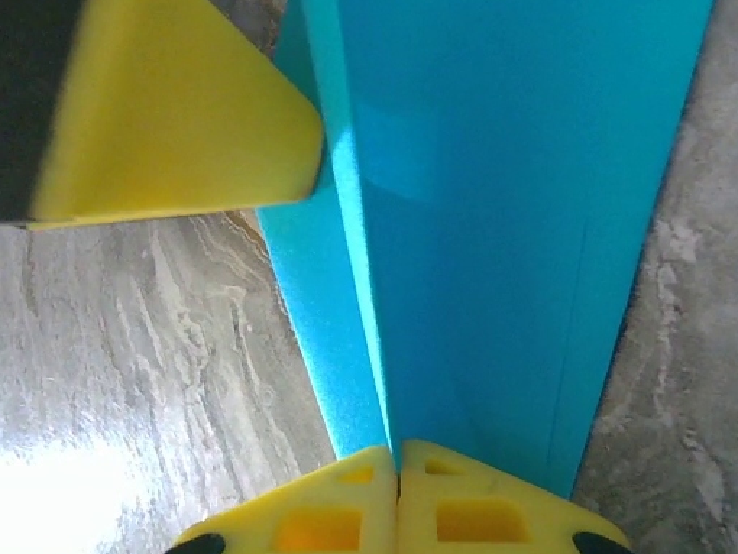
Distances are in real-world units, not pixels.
**Question:** dist the spot at pixel (659, 190) to the spot at pixel (371, 129)?
**Answer:** Roughly 5.4cm in a straight line.

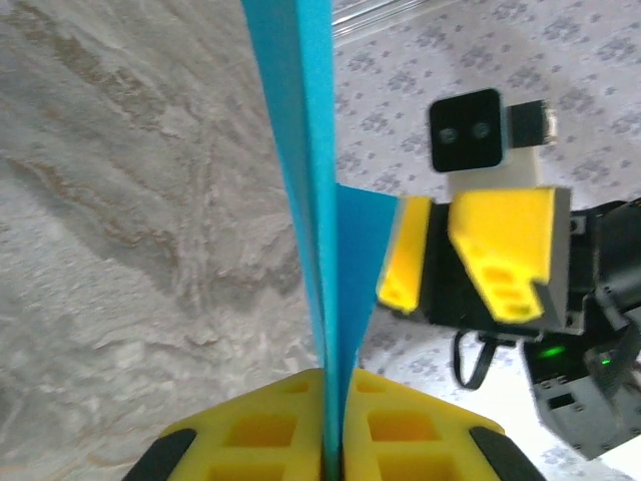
**Question:** dist the spot at pixel (483, 328) to the spot at pixel (195, 192)?
**Answer:** Roughly 27.5cm in a straight line.

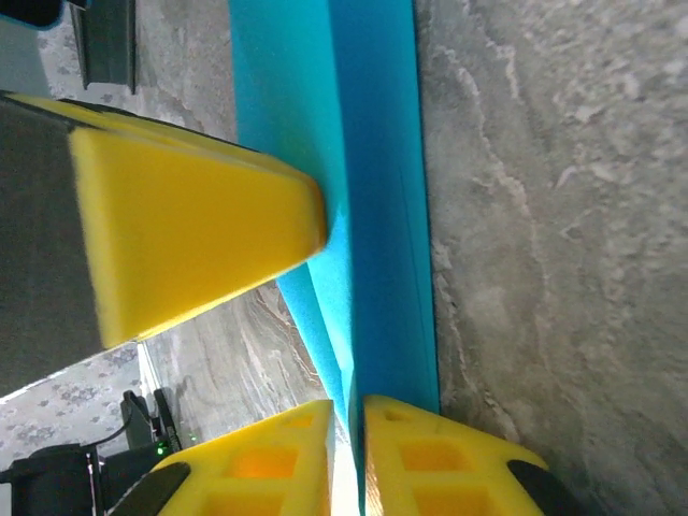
**Question:** dist the spot at pixel (528, 373) to the spot at pixel (204, 458)?
**Answer:** Roughly 5.4cm in a straight line.

